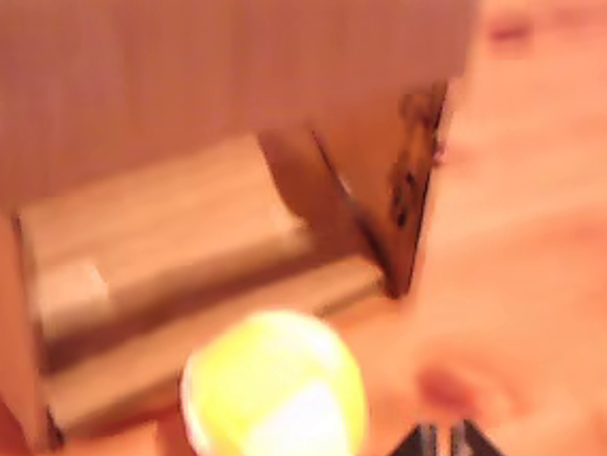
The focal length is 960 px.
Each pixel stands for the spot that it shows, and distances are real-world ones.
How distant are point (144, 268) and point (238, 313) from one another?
3.7 cm

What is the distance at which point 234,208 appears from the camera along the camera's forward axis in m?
0.376

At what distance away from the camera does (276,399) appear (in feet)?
0.959

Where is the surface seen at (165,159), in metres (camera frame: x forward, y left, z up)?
(0.264, 0.037, 0.018)

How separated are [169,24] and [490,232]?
0.218 metres

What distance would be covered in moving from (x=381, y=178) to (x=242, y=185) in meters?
0.058

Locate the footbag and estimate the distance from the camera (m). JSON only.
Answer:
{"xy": [274, 403], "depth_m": 0.291}

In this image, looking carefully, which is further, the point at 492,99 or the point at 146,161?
the point at 492,99

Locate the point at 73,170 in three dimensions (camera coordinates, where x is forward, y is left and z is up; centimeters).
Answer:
(25.1, 5.7, 1.4)

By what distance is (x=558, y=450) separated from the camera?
1.072 ft

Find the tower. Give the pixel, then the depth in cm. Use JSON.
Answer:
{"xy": [152, 61], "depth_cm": 24.4}

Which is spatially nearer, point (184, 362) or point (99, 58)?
point (99, 58)

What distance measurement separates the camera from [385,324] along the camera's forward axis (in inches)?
14.61

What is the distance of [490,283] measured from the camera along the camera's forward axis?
15.44 inches

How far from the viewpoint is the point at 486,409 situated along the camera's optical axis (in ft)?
1.115

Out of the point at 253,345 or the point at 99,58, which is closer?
the point at 99,58

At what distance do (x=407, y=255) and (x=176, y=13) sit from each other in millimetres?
154

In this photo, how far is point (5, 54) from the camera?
0.223 m

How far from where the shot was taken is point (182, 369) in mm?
333
